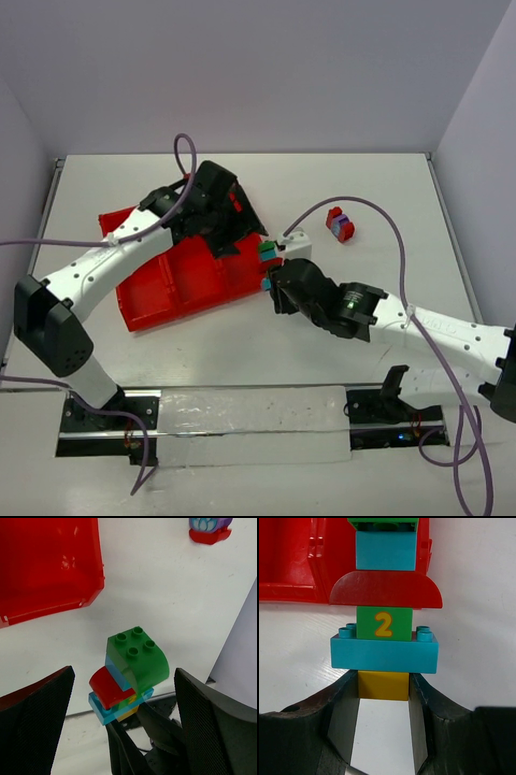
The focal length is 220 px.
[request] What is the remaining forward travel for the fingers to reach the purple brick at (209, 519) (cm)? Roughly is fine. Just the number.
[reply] 28
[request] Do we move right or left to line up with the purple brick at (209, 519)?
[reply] right
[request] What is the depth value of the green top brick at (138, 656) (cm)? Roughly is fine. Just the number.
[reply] 16
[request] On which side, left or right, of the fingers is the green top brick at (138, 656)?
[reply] right
